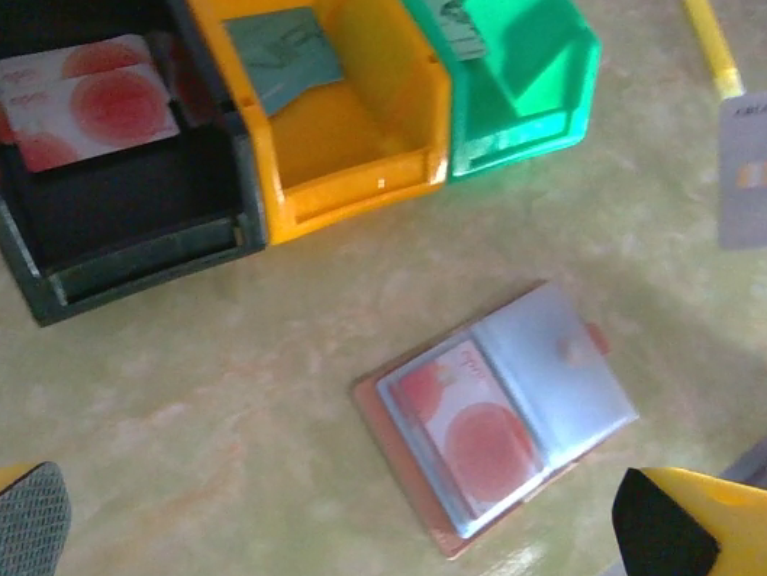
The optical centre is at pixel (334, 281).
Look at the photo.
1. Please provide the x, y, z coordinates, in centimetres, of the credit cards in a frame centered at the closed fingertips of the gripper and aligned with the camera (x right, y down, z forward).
(-14.4, -12.8, 23.4)
